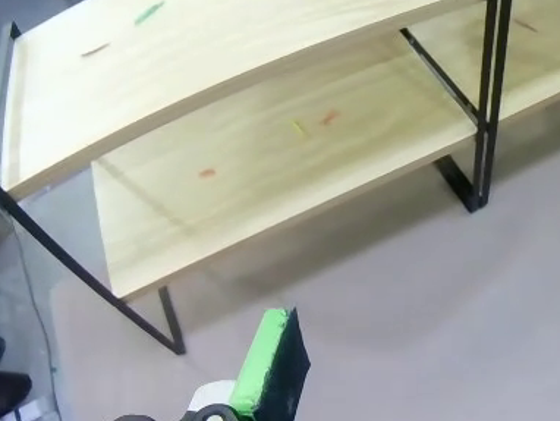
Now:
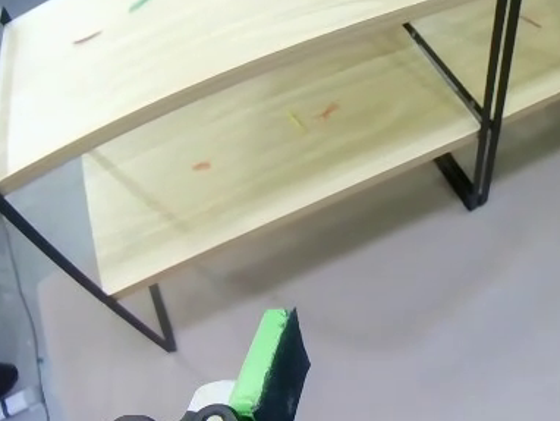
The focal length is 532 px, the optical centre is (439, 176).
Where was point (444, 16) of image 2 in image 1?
[440, 22]
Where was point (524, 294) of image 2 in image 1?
[525, 293]
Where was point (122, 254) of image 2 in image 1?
[131, 259]
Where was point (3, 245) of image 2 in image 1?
[15, 257]
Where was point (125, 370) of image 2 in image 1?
[135, 373]
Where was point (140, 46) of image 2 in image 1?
[145, 57]
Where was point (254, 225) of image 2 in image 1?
[258, 228]
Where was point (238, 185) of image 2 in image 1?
[243, 190]
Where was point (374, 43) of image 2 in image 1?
[373, 50]
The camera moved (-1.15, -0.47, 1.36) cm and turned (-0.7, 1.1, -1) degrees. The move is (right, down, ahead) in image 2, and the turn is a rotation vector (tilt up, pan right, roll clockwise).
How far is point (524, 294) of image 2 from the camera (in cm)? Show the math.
Match in image 1: (525, 293)
Lens distortion: small
With the camera's turn undone = (525, 293) rotated by (0.7, -1.1, 1) degrees = (512, 287)
Disparity in x = 512 − 524 = -12 px
Pixels from centre = 512 − 439 = 73 px
Depth = (focal length × move right − pixels from centre × move ahead) / disparity = (532 × (-1.15) − 73 × 1.36) / (-12) = (-611.8 − 99.28) / (-12) = -711.08 / (-12) = 59.3 cm
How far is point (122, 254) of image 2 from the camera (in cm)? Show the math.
Match in image 1: (131, 259)
Lens distortion: too large to triangulate
Depth ≈ 43.9 cm
